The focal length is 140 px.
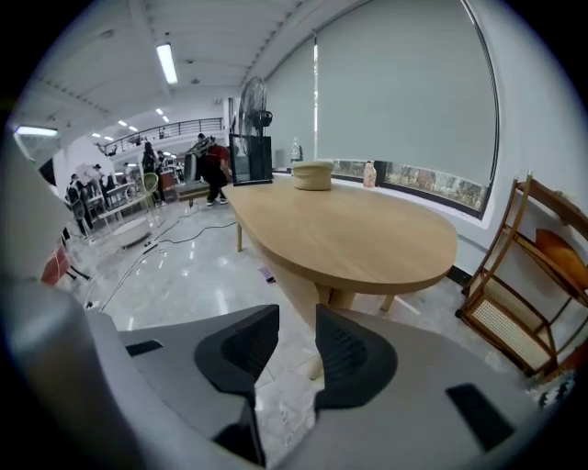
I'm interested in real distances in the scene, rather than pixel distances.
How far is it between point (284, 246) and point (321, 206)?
191mm

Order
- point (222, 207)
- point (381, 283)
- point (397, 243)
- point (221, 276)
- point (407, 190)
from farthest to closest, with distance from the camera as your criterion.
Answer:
point (222, 207) → point (407, 190) → point (221, 276) → point (397, 243) → point (381, 283)

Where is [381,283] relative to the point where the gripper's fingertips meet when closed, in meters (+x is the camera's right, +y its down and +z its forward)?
(0.086, -0.008, 0.005)

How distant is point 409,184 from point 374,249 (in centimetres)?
131.5

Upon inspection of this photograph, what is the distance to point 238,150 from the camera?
2.006 metres

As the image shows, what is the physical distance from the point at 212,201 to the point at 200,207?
0.258 meters

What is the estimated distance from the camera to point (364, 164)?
129.6 centimetres

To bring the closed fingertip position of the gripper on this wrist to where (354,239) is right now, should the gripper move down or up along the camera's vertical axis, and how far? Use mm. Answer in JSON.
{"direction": "up", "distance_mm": 47}

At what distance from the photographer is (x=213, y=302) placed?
59.9 centimetres

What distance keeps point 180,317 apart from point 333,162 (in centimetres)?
204.9

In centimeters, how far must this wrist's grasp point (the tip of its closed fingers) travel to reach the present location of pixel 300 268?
3.9

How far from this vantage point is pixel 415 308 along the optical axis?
513 mm

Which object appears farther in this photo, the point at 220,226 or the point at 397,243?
the point at 220,226

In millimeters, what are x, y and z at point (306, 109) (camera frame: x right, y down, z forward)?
(152, -1875, 1657)

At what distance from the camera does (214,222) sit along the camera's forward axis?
1.598m

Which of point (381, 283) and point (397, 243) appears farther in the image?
point (397, 243)

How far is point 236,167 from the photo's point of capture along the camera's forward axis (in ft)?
6.905

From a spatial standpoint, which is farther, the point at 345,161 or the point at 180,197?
the point at 180,197

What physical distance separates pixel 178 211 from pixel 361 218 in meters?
3.075

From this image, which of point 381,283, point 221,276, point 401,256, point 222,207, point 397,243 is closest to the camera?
point 381,283

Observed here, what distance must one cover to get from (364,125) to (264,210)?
1.523m

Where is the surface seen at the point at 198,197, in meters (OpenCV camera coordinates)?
(-2.646, -1.003, 3.254)

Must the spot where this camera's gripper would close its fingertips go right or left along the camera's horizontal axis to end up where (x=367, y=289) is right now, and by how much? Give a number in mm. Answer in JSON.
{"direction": "right", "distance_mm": 73}

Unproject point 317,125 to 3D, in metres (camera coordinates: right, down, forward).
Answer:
(0.291, -1.505, 1.604)

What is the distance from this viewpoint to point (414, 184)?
948mm

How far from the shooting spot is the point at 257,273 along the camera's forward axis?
31.16 inches

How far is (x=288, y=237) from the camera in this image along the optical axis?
191mm
